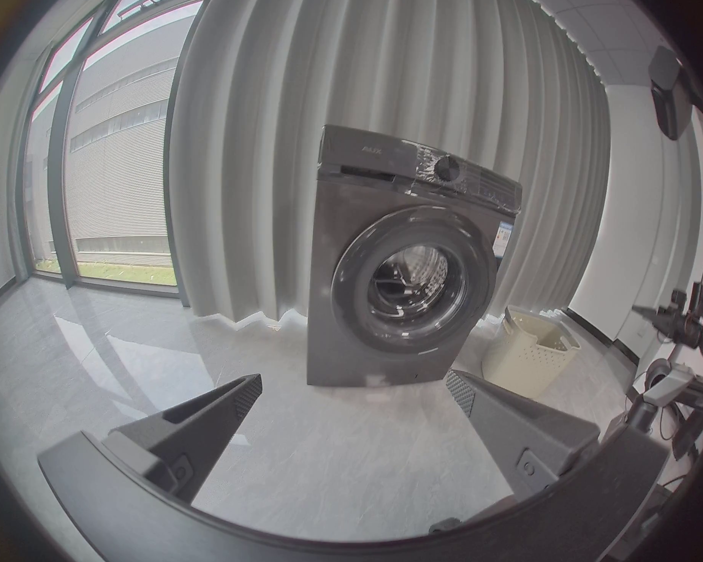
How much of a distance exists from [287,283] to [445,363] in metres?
0.81

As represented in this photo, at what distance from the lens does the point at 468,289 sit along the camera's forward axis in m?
0.58

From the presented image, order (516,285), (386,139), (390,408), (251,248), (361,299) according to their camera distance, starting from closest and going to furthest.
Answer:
1. (386,139)
2. (361,299)
3. (390,408)
4. (251,248)
5. (516,285)

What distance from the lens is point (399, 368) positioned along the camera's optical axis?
0.70 m

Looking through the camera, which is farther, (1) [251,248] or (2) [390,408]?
(1) [251,248]

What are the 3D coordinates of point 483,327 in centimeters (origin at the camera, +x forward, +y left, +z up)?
(123.1, -94.6, -33.7)

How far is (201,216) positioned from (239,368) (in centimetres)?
68.6

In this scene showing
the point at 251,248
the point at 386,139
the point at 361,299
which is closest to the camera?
the point at 386,139

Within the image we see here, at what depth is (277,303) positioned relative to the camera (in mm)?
958

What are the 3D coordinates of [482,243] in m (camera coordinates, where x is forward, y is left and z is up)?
(0.503, -0.382, 0.107)

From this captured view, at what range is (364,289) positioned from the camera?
0.52 m

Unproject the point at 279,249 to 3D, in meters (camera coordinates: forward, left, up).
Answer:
(0.838, 0.320, 0.139)

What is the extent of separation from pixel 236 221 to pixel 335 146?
60.3cm

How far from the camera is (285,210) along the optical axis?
78.4 cm

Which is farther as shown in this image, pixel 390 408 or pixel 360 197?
pixel 390 408

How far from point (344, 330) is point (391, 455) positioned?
456mm

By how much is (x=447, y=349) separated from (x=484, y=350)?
1.803ft

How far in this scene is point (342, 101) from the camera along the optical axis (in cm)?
61.2

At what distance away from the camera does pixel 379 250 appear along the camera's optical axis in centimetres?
48.1

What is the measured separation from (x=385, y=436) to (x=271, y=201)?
968 millimetres

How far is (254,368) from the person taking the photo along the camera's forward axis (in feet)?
2.43

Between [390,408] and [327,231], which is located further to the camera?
[390,408]

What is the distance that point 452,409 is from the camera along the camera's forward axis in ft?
2.19
